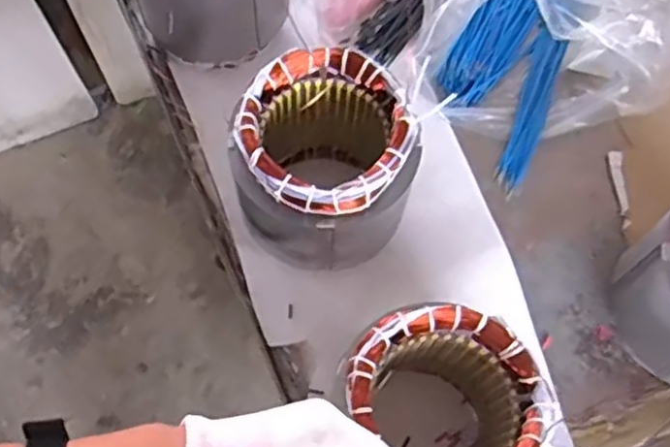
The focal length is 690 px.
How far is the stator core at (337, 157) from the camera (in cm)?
60.1
